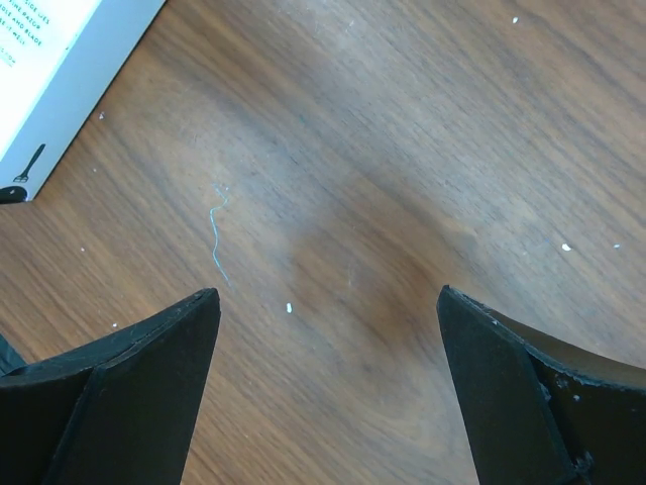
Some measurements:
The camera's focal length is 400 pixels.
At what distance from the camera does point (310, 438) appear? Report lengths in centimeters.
22.3 cm

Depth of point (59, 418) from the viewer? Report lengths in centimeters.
6.2 cm

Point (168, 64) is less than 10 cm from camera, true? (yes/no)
No

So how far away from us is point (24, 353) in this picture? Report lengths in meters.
0.254 m

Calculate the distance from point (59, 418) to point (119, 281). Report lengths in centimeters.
19.0 cm

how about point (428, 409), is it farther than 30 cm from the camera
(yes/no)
No

